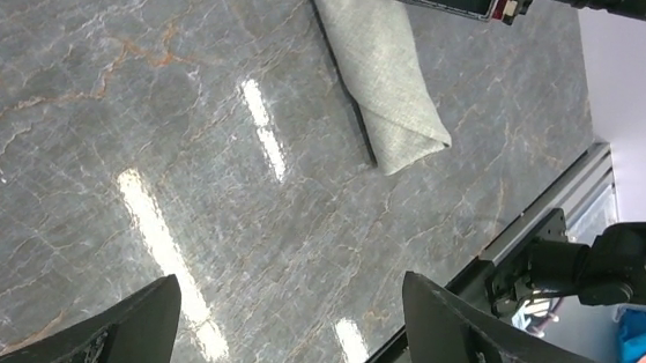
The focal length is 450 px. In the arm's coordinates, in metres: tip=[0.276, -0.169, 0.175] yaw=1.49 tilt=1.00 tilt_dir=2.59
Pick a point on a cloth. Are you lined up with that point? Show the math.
Cloth: at (366, 24)
Where the gripper would land if it went straight down: (139, 251)
Offset right in the picture ≈ 0.160 m
Offset up in the picture ≈ 0.166 m
Picture right, in the arm's axes = (cos(yaw), sin(yaw)) = (cos(1.49), sin(1.49)) = (0.081, 0.997)
Picture up, in the arm's axes = (-sin(yaw), cos(yaw)) = (-0.997, 0.081)
Move = offset right * picture right + offset up * picture up = 0.160 * (0.081, 0.997) + 0.166 * (-0.997, 0.081) = (-0.153, 0.173) m
Target = tip + move = (0.276, -0.169) + (-0.153, 0.173) = (0.123, 0.004) m
Distance to move = sqrt((-0.153)^2 + 0.173^2) = 0.231 m
Lined up (within 0.02 m)? 0.231 >= 0.02, so no
